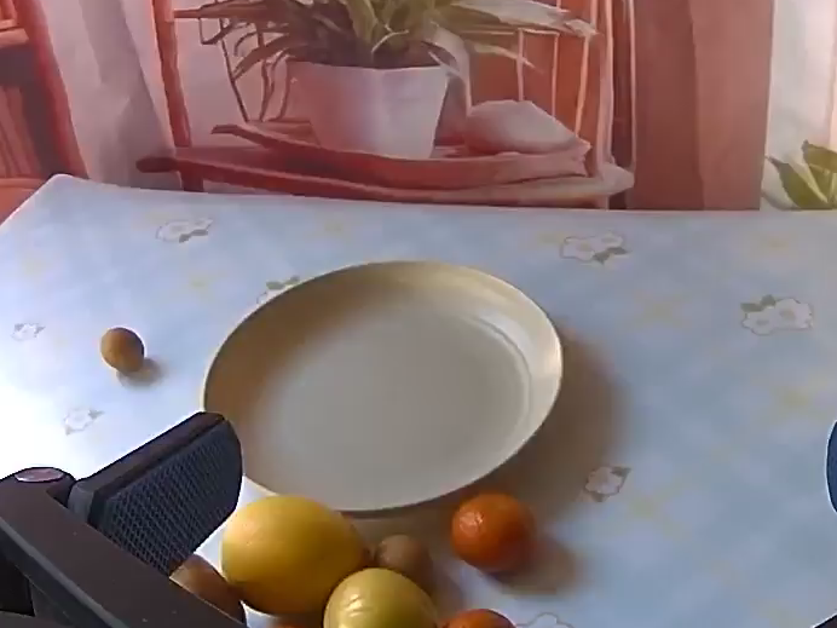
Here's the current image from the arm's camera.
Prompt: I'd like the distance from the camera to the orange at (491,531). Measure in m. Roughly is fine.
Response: 0.38 m

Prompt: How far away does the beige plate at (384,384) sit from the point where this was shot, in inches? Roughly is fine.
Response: 20 in

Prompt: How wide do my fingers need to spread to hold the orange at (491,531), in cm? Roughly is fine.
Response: 4 cm

